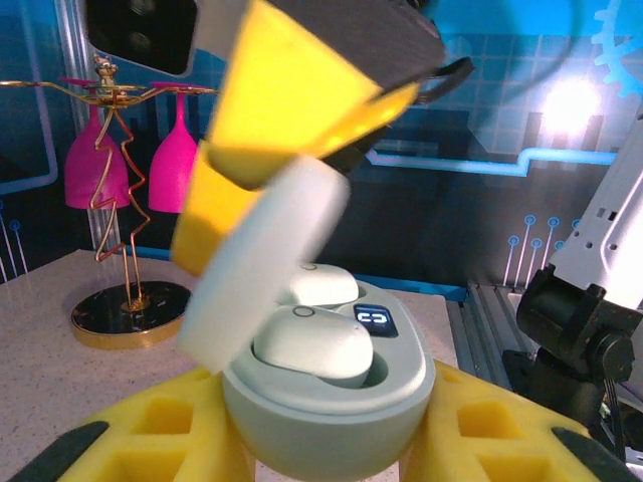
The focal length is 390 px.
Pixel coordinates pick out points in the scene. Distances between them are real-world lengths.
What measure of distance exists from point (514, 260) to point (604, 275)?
1.190ft

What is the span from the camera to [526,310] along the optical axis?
37.0 cm

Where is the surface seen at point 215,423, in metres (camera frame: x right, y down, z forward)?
(-0.016, 0.028, 0.060)

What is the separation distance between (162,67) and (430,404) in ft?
0.542

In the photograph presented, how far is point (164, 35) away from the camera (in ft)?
0.512

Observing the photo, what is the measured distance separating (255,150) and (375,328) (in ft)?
0.153

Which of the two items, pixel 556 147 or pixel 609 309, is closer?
pixel 609 309

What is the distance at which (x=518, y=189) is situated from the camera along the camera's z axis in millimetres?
632

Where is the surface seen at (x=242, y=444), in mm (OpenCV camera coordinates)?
(-14, 37, 71)

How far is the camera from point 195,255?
14.7 cm

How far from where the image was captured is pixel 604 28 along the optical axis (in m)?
0.548

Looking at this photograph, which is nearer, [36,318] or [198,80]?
[36,318]

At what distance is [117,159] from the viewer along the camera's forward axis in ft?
1.747

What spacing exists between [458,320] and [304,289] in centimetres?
56.2

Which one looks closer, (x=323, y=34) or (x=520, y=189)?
(x=323, y=34)

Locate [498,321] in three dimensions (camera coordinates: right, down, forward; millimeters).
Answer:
(260, 119, 569)

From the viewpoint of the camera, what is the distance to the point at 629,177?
32.0 centimetres

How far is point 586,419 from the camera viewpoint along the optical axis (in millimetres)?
360

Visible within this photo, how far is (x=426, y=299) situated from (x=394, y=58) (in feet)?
1.889

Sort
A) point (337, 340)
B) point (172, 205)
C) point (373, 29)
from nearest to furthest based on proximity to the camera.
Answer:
point (337, 340) < point (373, 29) < point (172, 205)

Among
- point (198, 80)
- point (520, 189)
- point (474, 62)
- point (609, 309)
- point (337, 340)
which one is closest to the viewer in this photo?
point (337, 340)

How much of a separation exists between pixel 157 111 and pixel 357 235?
17.08 inches

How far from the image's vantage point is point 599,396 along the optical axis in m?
0.355
